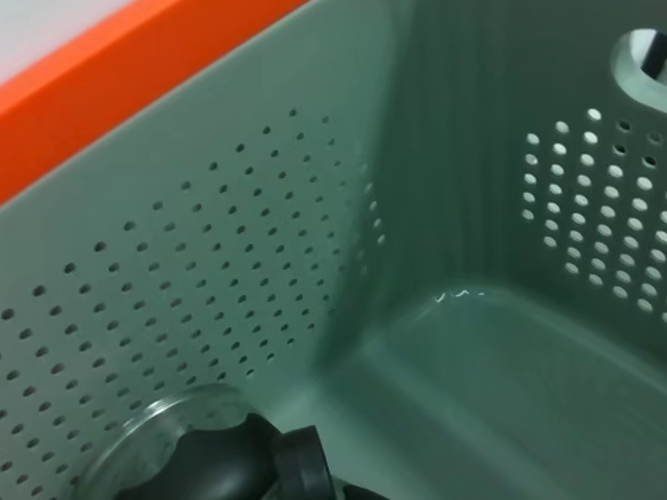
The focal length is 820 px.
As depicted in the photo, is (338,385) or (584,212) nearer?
(584,212)

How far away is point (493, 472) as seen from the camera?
311 mm

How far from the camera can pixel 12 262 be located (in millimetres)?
214

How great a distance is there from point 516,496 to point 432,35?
0.557 feet

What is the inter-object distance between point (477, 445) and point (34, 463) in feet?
0.53

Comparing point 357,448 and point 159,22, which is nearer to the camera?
point 159,22

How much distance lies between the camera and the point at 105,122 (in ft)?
0.69

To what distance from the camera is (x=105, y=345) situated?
0.25 m

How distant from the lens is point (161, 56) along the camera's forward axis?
0.689 feet

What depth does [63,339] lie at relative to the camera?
0.790ft

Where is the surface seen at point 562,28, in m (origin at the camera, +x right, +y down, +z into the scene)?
(0.067, -0.064, 0.240)

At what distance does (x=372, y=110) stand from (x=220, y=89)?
0.201 feet

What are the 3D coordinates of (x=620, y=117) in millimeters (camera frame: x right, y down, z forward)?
(86, -40, 248)

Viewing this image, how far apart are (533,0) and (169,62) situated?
0.11 m

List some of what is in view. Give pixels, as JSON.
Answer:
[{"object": "glass teacup", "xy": [193, 492]}]

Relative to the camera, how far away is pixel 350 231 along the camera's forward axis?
0.994ft

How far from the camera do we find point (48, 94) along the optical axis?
7.72 inches

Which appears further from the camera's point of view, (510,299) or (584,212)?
(510,299)
